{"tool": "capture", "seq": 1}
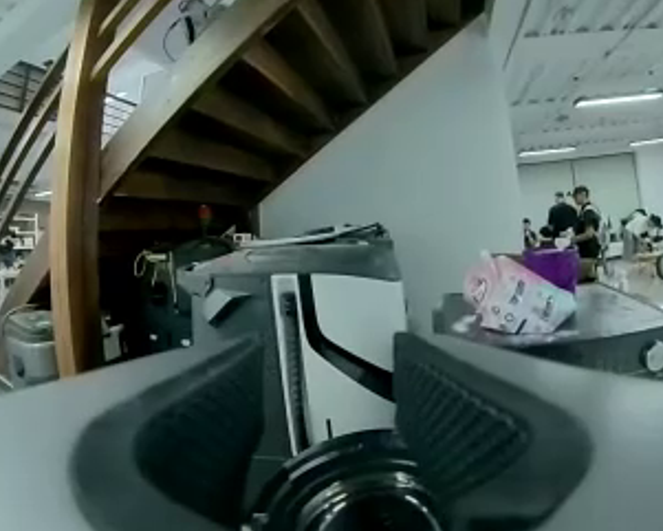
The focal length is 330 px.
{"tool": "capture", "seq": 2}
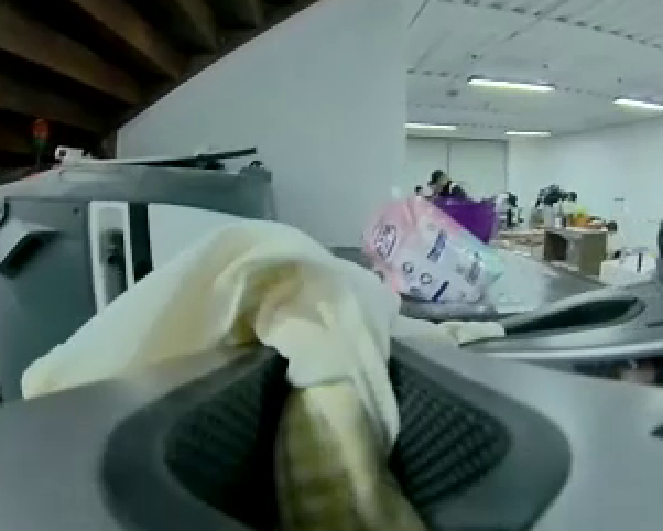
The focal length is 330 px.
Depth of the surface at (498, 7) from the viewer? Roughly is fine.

The camera is separated from the surface at (498, 7) by 1996 mm.

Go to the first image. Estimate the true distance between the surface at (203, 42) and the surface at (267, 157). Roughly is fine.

The surface at (203, 42) and the surface at (267, 157) are 1107 mm apart.

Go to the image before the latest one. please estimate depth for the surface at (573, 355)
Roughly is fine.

Along the camera's viewing axis, the surface at (573, 355) is 642 mm out.

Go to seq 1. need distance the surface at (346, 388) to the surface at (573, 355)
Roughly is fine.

The surface at (346, 388) and the surface at (573, 355) are 567 mm apart.

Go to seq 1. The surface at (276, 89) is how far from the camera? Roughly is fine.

Relative to the camera, the surface at (276, 89) sits at a depth of 1292 mm.

